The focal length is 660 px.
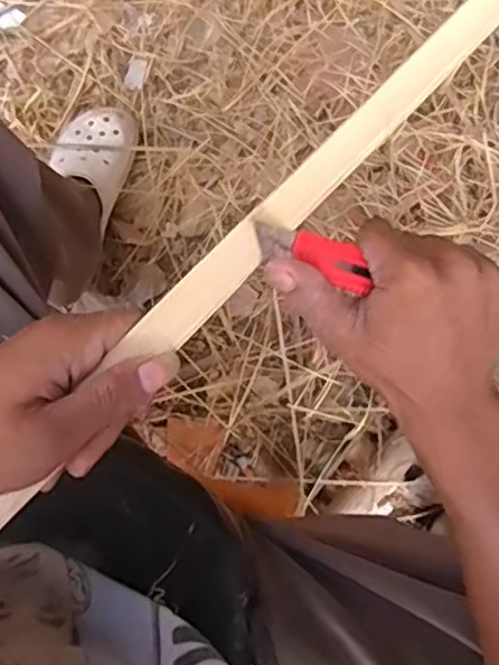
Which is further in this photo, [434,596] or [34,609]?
[434,596]

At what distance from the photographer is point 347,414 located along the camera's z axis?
0.836 m

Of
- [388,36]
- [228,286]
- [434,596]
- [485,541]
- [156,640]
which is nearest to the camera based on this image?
[228,286]

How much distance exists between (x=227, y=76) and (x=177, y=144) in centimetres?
11.6

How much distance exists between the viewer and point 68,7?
88.9cm

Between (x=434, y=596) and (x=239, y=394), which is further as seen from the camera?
(x=239, y=394)

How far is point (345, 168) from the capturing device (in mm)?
315

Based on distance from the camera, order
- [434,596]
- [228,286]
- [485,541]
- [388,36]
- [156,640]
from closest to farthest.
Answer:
[228,286]
[485,541]
[156,640]
[434,596]
[388,36]

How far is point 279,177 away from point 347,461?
0.372 m

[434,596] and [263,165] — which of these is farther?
[263,165]

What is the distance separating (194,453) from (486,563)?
552mm

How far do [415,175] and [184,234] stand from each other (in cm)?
31.8

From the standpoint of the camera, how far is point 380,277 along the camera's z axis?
1.061 feet

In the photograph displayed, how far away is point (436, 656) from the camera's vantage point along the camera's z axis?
1.513 ft

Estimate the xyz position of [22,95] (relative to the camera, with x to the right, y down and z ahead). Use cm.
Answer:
(-31.3, -32.9, 87.7)

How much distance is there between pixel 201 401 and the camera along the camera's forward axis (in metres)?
0.879

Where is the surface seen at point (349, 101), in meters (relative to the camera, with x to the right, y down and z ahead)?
(0.138, -0.319, 0.865)

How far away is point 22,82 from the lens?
875mm

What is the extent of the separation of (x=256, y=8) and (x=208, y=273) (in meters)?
0.702

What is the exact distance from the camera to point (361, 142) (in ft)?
1.029

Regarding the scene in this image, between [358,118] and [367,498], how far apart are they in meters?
0.576

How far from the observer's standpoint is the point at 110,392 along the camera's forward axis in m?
0.295

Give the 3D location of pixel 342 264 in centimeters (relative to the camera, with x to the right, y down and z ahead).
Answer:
(4.7, -3.5, 32.7)
